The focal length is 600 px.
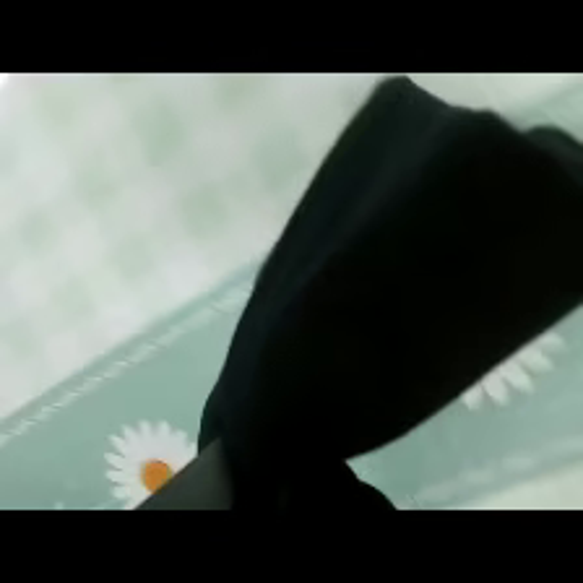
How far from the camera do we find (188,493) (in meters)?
0.139
